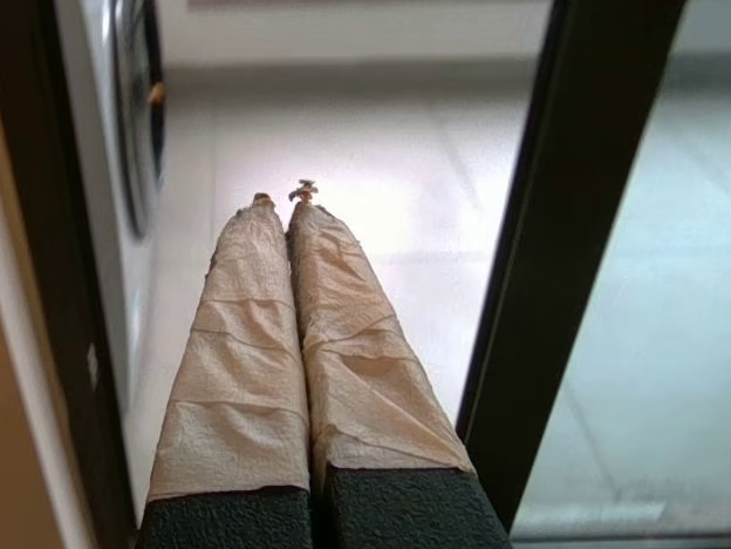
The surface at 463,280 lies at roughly 149.6 centimeters from the camera.
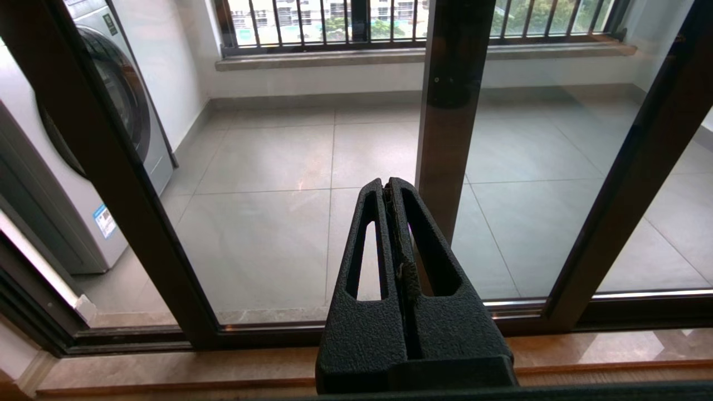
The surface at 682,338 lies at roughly 94.7 centimeters from the camera.
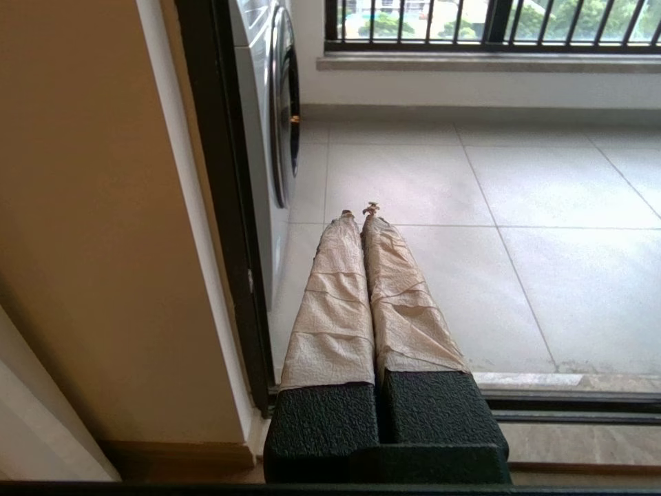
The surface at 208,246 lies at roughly 54.2 centimeters from the camera.
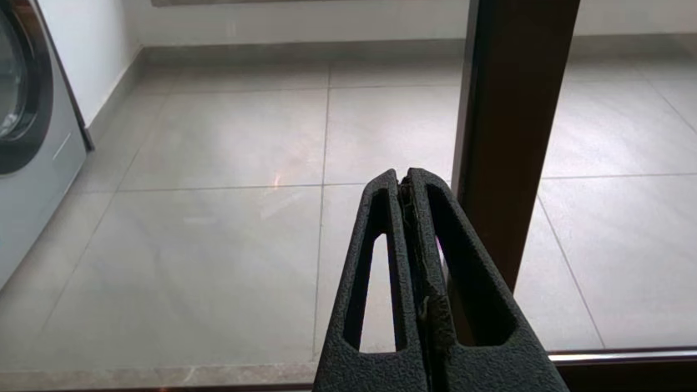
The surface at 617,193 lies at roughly 140.5 centimeters from the camera.
